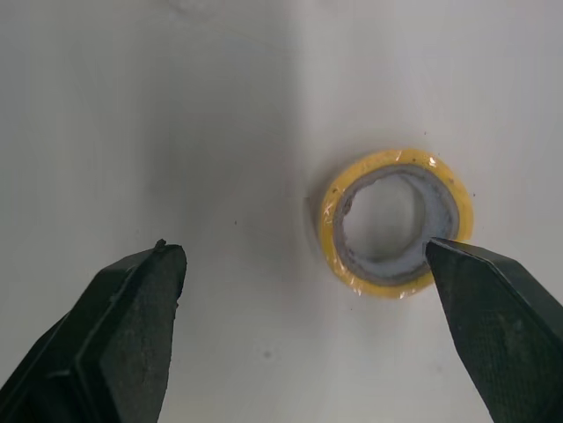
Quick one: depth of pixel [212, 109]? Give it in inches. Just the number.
4.5
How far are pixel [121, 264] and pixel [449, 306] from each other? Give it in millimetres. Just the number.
80
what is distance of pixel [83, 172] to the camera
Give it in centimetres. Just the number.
11.7
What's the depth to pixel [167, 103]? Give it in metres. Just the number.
0.113
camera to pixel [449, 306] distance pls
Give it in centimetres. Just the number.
8.7
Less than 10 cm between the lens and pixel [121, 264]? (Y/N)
Y.
